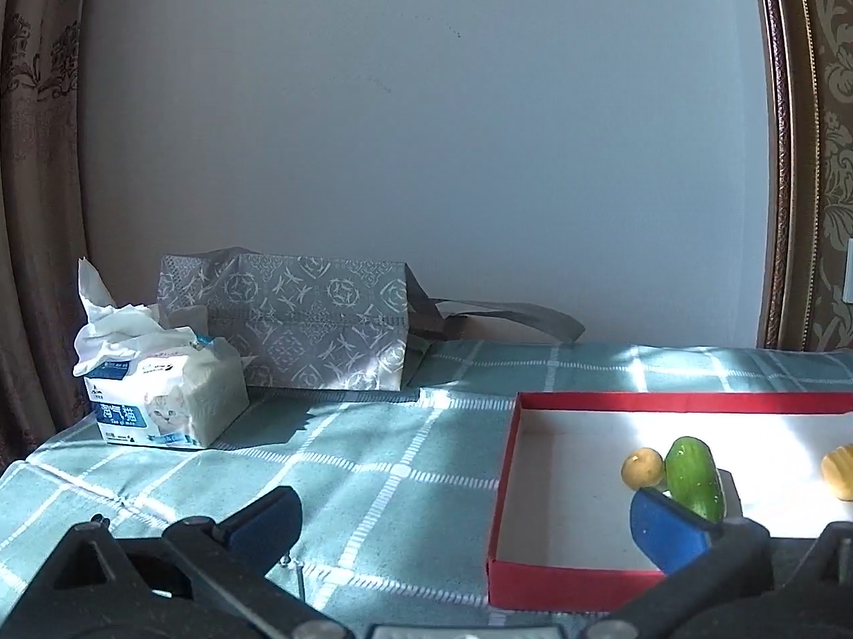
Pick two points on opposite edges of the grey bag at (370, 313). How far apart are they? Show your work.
Real size ~ 11.4 cm
Endpoints: (363, 390), (375, 262)
Apparent size = sqrt((375 - 363)**2 + (390 - 262)**2) = 129 px
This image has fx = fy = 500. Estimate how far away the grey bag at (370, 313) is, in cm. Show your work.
Depth = focal length * real size / apparent size = 500 * 11.4 / 129 = 44.2 cm
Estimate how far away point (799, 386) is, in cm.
43.6
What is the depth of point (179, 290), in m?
0.457
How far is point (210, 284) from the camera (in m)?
0.452
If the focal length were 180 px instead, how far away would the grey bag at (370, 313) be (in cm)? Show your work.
Depth = focal length * real size / apparent size = 180 * 11.4 / 129 = 15.9 cm
